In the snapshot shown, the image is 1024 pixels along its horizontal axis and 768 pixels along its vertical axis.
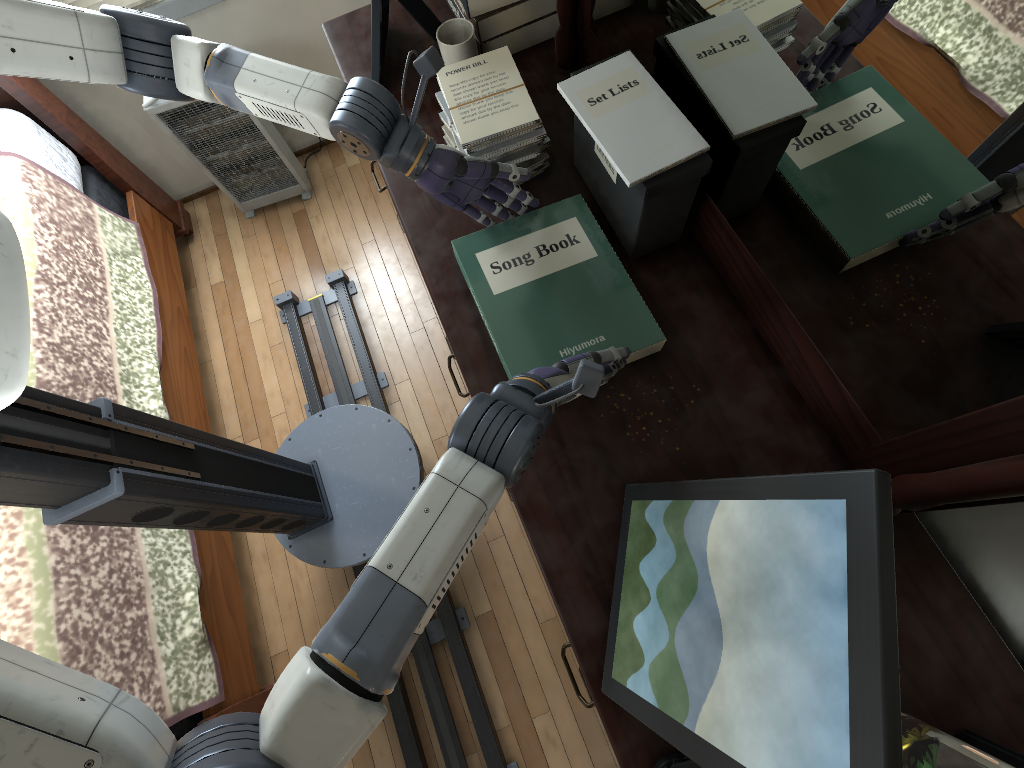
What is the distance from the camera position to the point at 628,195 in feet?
2.21

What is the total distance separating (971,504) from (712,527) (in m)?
0.25

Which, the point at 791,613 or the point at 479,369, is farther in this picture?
the point at 479,369

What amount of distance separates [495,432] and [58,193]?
1762 mm

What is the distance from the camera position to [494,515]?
1.52 metres

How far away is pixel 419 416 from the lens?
1654 mm

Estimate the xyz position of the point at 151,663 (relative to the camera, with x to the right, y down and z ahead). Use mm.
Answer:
(-809, 627, 1076)

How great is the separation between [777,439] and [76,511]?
995mm

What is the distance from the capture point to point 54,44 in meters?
0.53

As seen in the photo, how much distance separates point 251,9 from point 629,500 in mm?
1977

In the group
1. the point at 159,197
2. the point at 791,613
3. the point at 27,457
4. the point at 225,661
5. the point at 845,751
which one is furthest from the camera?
the point at 159,197

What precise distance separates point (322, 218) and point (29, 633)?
1.58 meters

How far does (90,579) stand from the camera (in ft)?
3.38

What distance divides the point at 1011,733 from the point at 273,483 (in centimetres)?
125.9

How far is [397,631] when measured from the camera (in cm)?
34.5

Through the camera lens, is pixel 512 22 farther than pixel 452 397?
No

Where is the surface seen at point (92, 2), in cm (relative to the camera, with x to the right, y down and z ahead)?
(-126.1, -114.6, 144.0)

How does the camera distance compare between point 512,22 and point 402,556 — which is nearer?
point 402,556

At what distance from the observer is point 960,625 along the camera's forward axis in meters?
0.56

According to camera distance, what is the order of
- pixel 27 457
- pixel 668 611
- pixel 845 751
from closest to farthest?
pixel 845 751
pixel 668 611
pixel 27 457

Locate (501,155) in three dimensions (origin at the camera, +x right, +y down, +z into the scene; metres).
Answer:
(-0.017, -0.369, 0.774)

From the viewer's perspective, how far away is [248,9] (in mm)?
1587

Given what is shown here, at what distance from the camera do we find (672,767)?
52.2cm
